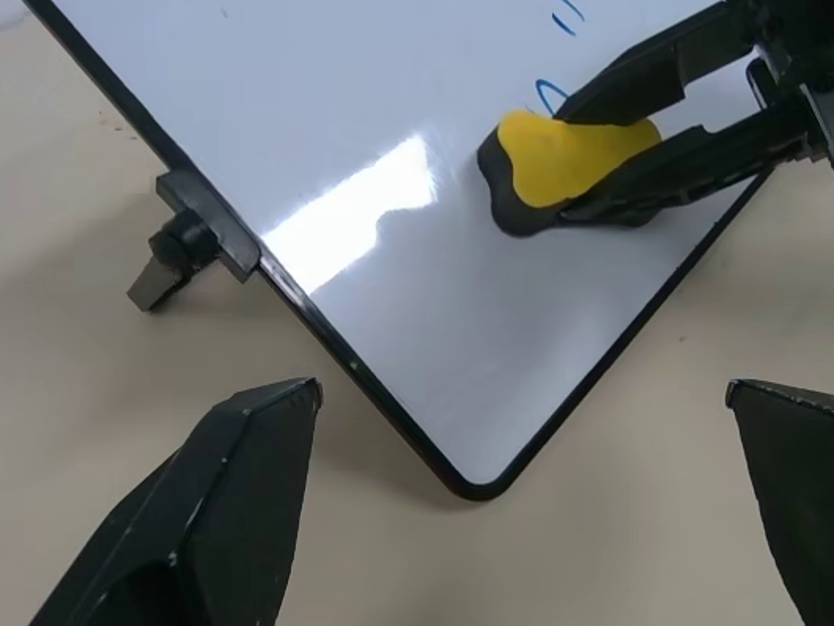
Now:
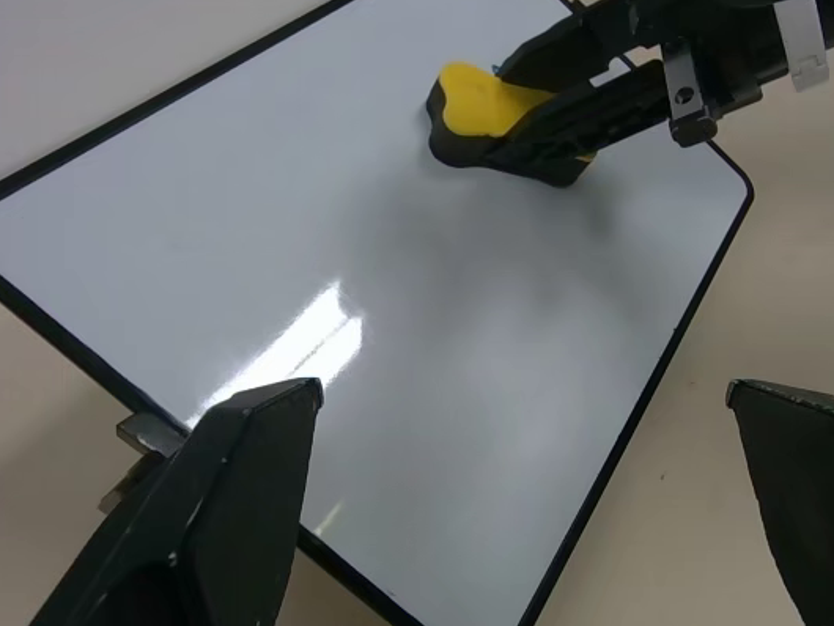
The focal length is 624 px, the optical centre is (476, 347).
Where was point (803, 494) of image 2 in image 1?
on the gripper
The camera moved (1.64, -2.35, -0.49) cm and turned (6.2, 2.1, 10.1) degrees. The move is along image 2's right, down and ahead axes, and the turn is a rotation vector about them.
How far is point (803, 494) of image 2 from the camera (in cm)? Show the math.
Match in image 1: it moves with the camera, so can't triangulate
Estimated depth ≈ 8.2 cm
